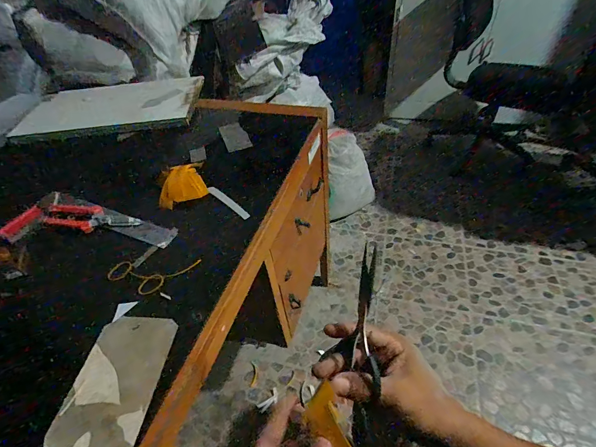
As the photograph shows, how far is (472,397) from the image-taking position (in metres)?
0.987

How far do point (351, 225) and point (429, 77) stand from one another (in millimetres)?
917

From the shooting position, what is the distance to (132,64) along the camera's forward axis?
0.970 meters

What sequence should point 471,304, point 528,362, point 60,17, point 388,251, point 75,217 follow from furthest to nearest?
point 388,251, point 471,304, point 528,362, point 60,17, point 75,217

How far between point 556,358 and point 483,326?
218mm

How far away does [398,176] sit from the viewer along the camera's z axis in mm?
1813

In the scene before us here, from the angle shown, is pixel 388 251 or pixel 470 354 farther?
pixel 388 251

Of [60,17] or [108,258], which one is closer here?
[108,258]

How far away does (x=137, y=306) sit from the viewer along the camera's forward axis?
44.2 cm

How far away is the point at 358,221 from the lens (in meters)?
1.538

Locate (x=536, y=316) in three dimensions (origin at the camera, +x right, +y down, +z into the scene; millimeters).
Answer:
(854, 333, 1147)

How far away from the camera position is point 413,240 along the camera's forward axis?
1411 millimetres

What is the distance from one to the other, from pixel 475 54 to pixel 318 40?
1127 millimetres

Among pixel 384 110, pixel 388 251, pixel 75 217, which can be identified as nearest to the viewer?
pixel 75 217

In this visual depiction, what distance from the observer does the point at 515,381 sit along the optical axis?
1.015m

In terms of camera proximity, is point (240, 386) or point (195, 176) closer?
point (195, 176)

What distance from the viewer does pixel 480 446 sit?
0.343m

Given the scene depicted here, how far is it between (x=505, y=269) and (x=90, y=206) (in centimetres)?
139.9

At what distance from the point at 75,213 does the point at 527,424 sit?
1.279 m

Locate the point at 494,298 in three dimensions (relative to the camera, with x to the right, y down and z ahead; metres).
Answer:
(0.734, 0.280, 1.201)

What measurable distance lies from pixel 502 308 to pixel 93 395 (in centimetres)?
127.6

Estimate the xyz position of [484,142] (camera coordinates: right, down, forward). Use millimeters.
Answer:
(963, -419, 1652)

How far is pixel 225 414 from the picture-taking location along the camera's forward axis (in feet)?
3.307
